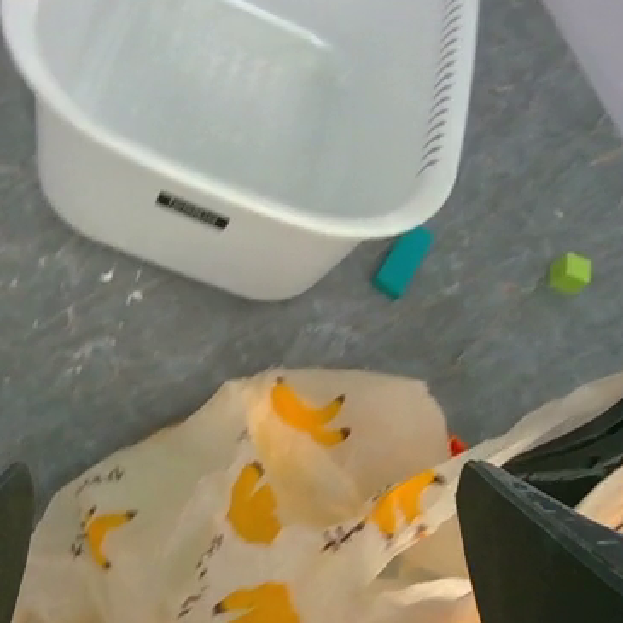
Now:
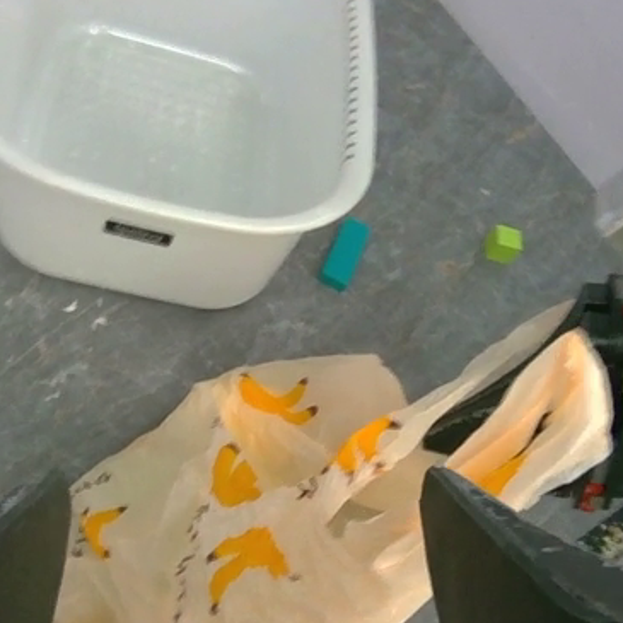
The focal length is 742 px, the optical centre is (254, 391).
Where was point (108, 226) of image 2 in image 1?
[160, 199]
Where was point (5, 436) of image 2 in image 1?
[19, 405]
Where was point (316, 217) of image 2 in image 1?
[386, 225]
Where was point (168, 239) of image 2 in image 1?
[222, 223]
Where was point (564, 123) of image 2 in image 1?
out of view
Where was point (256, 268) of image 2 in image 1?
[310, 266]
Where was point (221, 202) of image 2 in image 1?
[281, 184]
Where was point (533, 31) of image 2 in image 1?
out of view
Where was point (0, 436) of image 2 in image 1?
[13, 404]
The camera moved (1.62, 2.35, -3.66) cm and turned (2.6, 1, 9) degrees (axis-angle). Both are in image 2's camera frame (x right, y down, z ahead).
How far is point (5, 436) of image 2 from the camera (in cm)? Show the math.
Match in image 1: (19, 405)
Lens distortion: small
Corrected for the turn = (19, 405) rotated by (-2.6, -1, -9) degrees = (12, 477)
Parallax in y = 477 − 436 = 41 px
Pixels from centre = 477 − 391 = 86 px
Depth = (focal length × move down − pixels from centre × move ahead) ÷ parallax = (742 × 2.35 − 86 × (-3.66)) ÷ 41 = (1743.7 − (-314.76)) ÷ 41 = 2058.46 ÷ 41 = 50.2 cm
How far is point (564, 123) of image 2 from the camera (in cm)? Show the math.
Match in image 1: out of view, so can't triangulate
Estimated depth ≈ 86.8 cm
